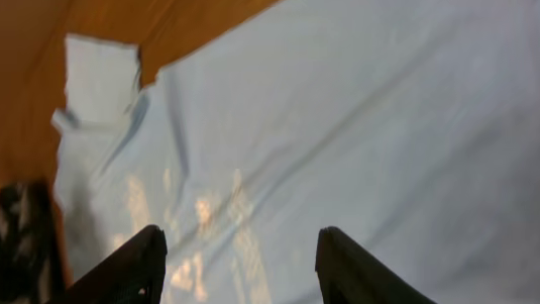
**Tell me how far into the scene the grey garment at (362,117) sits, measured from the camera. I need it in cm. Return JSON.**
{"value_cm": 24.7}

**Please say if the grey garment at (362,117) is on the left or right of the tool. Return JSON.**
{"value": "right"}

